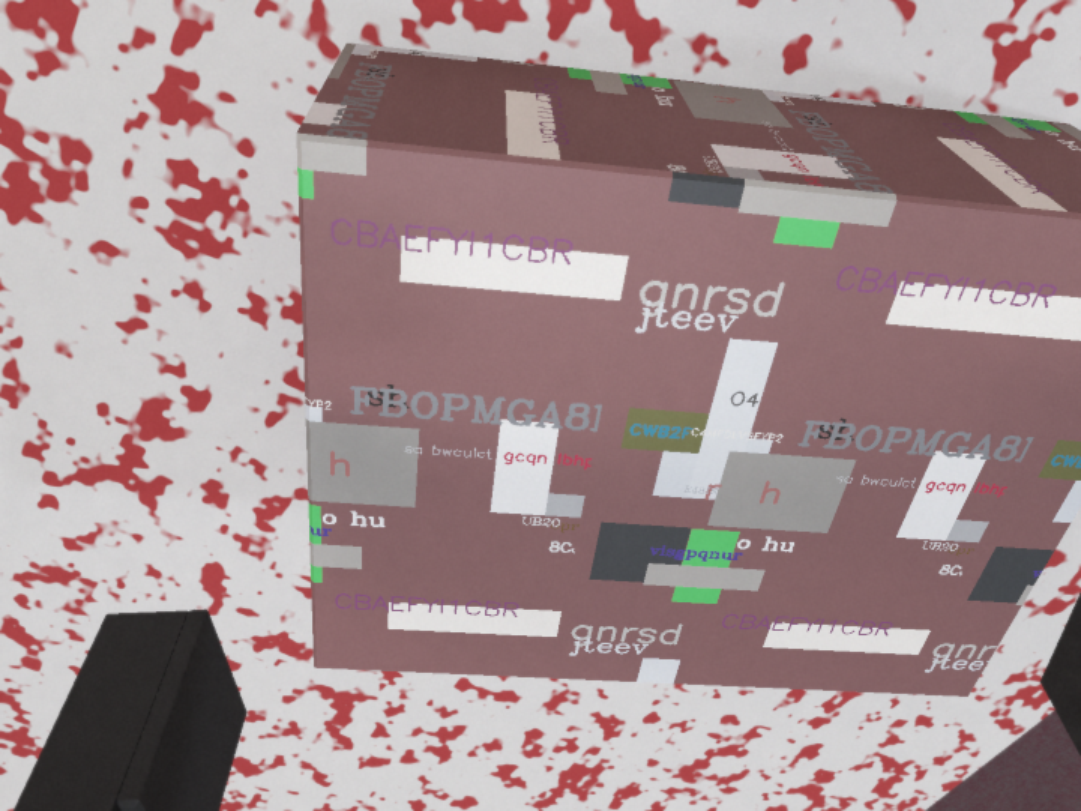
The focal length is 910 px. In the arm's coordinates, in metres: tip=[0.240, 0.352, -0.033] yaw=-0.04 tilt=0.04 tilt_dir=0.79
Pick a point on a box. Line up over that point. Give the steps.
Box: pixel (679, 376)
Spot straight below the gripper: (598, 384)
Offset right in the picture ≈ 0.014 m
Offset up in the picture ≈ 0.002 m
Picture right, in the arm's axes = (cos(yaw), sin(yaw)) = (cos(-0.04), sin(-0.04)) = (0.999, -0.040)
Picture up, in the arm's axes = (-sin(yaw), cos(yaw)) = (0.040, 0.999)
Move = offset right × picture right + offset up × picture up = 0.014 × (0.999, -0.040) + 0.002 × (0.040, 0.999) = (0.014, 0.001) m
New position = tip + move = (0.240, 0.352) + (0.014, 0.001) = (0.254, 0.353) m
Distance to move = √(0.014² + 0.001²) = 0.014 m
Lined up before the move (within 0.02 m)? 0.014 < 0.02, so yes
